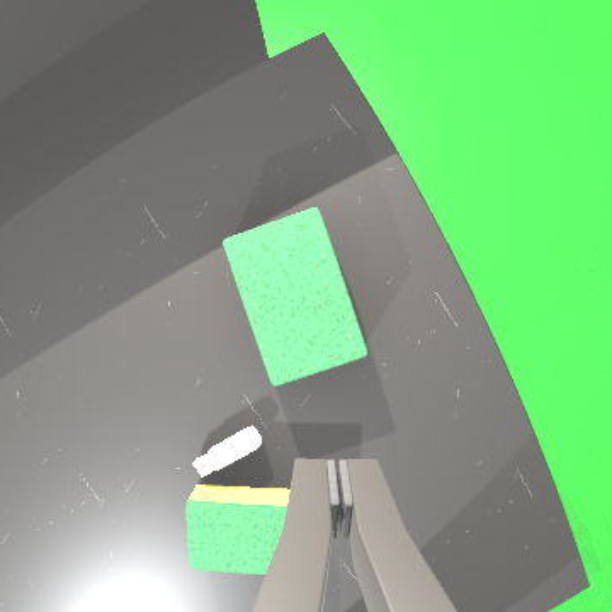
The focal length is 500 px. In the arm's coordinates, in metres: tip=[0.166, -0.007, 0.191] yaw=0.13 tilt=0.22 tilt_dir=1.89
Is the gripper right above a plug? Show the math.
Plug: pixel (228, 451)
Where the gripper would land: (323, 343)
Error right in the image ≈ -0.065 m
Error up in the image ≈ -0.084 m
Image right, in the arm's axes = (cos(yaw), sin(yaw)) = (cos(0.13), sin(0.13)) = (0.992, 0.130)
Image up, in the arm's axes = (-sin(yaw), cos(yaw)) = (-0.130, 0.992)
Move = error right × image right + error up × image up = -0.065 × (0.992, 0.130) + (-0.084) × (-0.130, 0.992) = (-0.054, -0.092) m
Target = tip + move = (0.166, -0.007) + (-0.054, -0.092) = (0.112, -0.099) m
Length of the move = √((-0.054)² + (-0.092)²) = 0.107 m
Lined up (within 0.02 m)? 0.107 ≥ 0.02, so no
